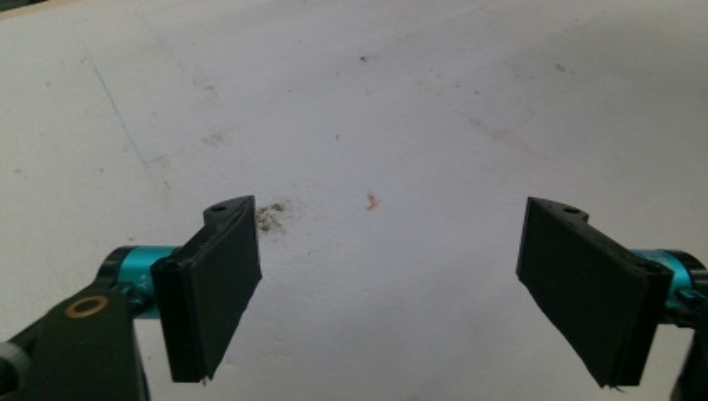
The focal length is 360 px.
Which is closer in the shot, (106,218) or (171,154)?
(106,218)

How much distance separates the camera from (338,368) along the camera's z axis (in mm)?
142

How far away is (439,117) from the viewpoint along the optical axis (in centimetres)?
24.6

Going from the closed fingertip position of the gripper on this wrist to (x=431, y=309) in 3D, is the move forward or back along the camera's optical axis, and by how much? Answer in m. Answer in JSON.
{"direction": "forward", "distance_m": 0.044}

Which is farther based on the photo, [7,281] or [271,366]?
[7,281]

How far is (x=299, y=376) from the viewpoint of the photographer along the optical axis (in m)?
0.140

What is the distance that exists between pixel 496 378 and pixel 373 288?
60mm

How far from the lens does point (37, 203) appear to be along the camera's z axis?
7.75 inches

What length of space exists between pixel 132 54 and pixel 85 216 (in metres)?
0.181

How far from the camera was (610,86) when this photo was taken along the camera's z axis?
27.2cm

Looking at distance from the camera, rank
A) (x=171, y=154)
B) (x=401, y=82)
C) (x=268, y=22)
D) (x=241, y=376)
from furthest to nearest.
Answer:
1. (x=268, y=22)
2. (x=401, y=82)
3. (x=171, y=154)
4. (x=241, y=376)

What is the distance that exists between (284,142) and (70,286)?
131 millimetres

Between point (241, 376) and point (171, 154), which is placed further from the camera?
point (171, 154)

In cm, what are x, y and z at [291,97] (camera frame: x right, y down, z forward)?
(-4.5, -7.5, 26.2)

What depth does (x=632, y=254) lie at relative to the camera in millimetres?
73

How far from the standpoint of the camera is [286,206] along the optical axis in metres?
0.195

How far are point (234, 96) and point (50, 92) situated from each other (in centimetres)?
13.9

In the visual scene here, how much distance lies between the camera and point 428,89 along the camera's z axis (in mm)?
268

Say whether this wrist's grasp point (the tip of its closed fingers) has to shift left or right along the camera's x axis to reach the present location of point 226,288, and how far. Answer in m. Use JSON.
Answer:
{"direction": "left", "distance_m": 0.038}

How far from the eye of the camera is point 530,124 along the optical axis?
241mm

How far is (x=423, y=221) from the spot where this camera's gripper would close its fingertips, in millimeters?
79

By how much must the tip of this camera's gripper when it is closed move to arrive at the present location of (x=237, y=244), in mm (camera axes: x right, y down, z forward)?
(-38, 3, -26)

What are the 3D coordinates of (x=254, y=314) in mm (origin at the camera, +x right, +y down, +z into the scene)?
(-43, 49, 156)

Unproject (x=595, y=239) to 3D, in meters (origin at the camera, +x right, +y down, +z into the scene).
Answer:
(0.053, 0.009, 0.079)

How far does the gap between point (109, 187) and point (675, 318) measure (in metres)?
0.244

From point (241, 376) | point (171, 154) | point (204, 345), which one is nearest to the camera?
point (204, 345)
